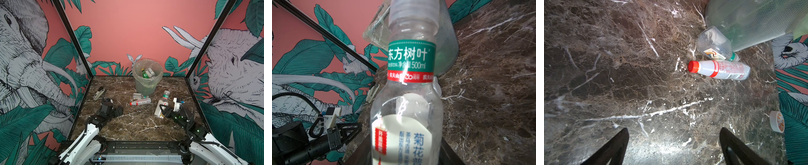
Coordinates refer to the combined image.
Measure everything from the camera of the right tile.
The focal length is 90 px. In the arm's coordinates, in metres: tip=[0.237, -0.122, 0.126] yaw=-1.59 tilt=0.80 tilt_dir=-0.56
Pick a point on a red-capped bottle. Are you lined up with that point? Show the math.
Red-capped bottle: pixel (721, 69)
Where the gripper would land, going straight down: (646, 115)
Gap right in the image ≈ 0.185 m
Gap up in the image ≈ 0.105 m
Image right, in the arm's axes = (cos(yaw), sin(yaw)) = (cos(-1.59), sin(-1.59)) = (-0.019, -1.000)
Image up, in the arm's axes = (-sin(yaw), cos(yaw)) = (1.000, -0.019)
Move = gap right × image right + gap up × image up = 0.185 × (-0.019, -1.000) + 0.105 × (1.000, -0.019) = (0.101, -0.187) m
New position = tip + move = (0.237, -0.122) + (0.101, -0.187) = (0.338, -0.309) m
Length of the move = √(0.101² + (-0.187)²) = 0.213 m
Lined up (within 0.02 m)? 0.213 ≥ 0.02, so no
